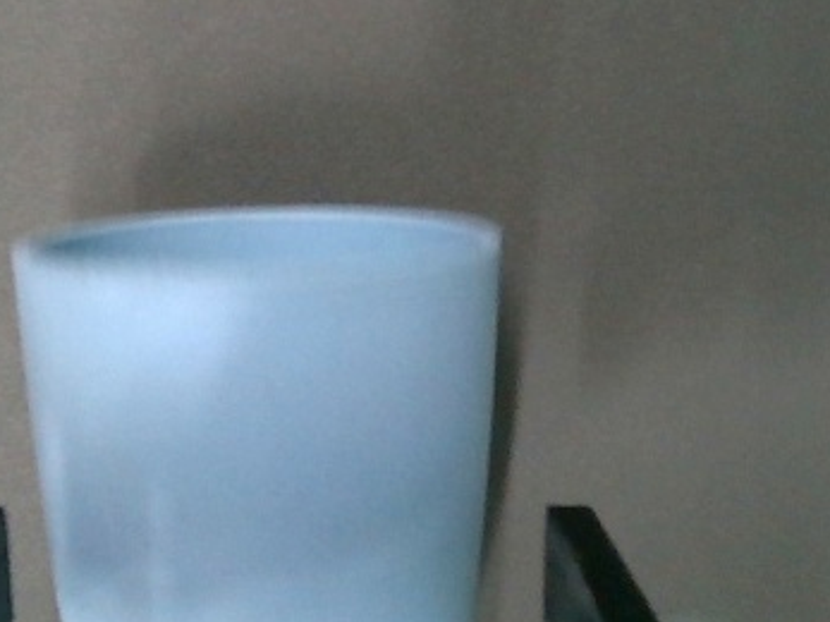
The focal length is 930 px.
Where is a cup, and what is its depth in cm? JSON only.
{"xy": [261, 379], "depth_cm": 12.5}
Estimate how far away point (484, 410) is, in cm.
16.0
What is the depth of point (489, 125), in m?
0.19
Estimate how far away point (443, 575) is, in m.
0.15
